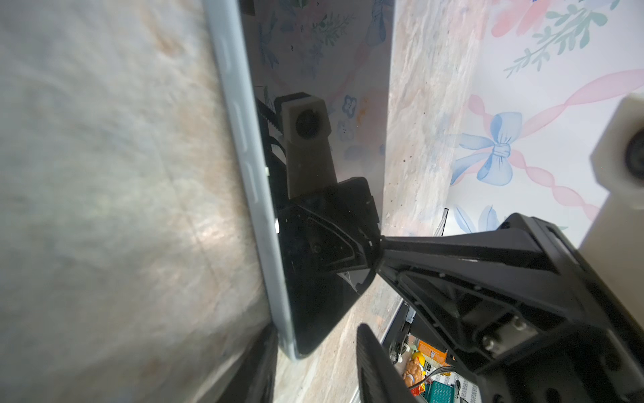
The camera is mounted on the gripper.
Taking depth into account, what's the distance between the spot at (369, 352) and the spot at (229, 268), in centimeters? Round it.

about 5 cm

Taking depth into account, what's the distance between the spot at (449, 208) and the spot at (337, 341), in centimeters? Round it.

about 54 cm

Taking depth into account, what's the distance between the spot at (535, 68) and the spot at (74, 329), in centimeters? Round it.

about 63 cm

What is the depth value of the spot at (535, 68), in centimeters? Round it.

about 41 cm

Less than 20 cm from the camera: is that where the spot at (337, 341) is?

yes

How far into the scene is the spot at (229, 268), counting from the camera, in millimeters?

about 71 mm

